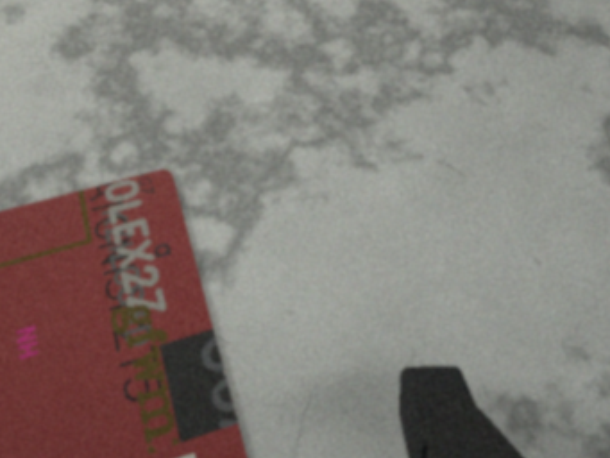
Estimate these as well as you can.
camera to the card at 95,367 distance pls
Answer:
0.140 meters
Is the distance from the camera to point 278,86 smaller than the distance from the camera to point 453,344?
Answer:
nope
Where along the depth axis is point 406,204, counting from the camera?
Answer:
0.161 meters
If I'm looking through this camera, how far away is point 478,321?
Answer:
0.144 meters
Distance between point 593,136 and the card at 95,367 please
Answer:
0.150 meters
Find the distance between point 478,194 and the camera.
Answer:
0.162 meters
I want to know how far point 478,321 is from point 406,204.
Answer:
0.037 meters
